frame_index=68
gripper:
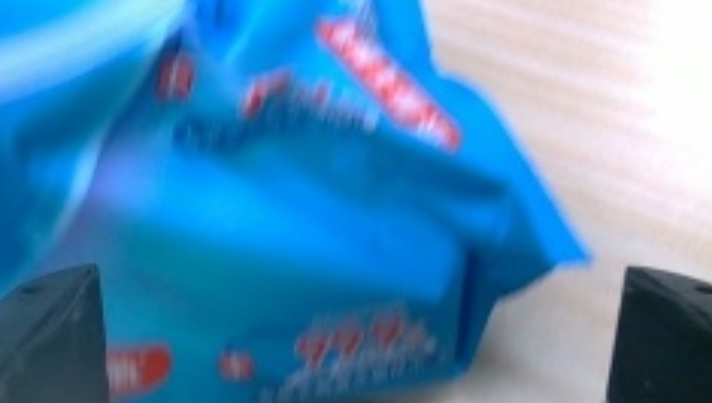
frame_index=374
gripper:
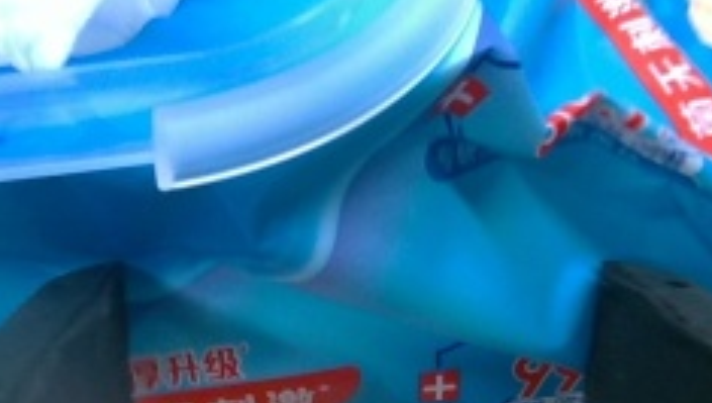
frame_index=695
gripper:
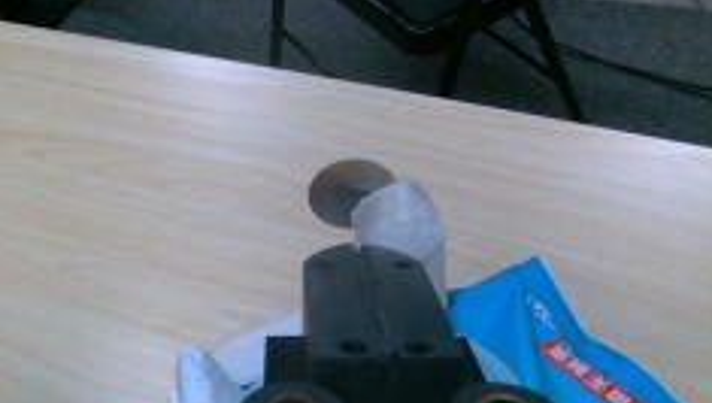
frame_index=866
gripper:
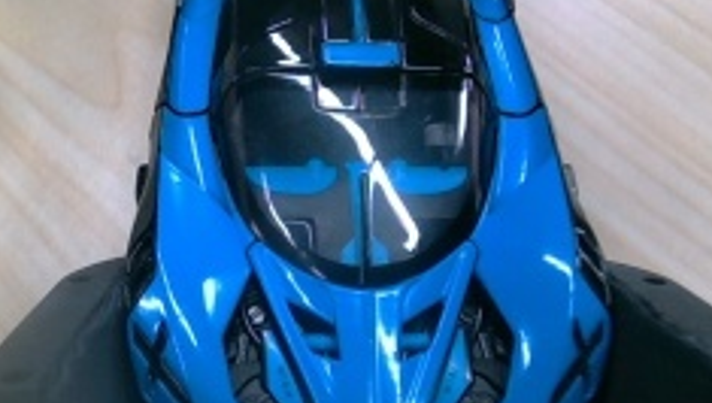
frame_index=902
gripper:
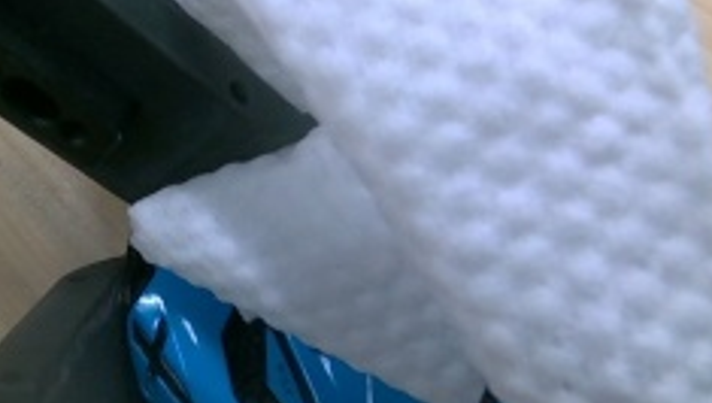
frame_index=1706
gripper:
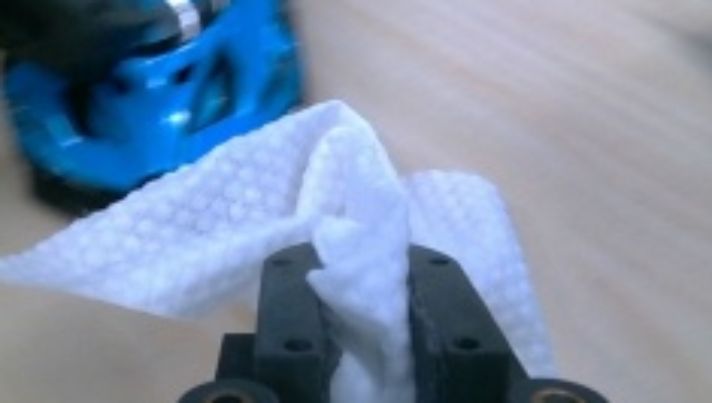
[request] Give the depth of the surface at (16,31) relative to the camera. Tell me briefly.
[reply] 11.5 cm or so.
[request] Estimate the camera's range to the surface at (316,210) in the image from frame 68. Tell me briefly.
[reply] Roughly 12.0 cm.
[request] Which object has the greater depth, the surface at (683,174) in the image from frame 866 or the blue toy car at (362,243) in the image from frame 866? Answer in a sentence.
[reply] The surface at (683,174) in the image from frame 866 is the more distant one.
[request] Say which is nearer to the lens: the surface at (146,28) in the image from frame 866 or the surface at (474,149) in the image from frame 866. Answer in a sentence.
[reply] That's the surface at (474,149) in the image from frame 866.
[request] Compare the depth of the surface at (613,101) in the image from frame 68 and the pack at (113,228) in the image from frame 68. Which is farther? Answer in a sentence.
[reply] That's the surface at (613,101) in the image from frame 68.
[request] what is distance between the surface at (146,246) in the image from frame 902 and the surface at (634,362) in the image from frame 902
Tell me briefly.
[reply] Around 5.2 cm.
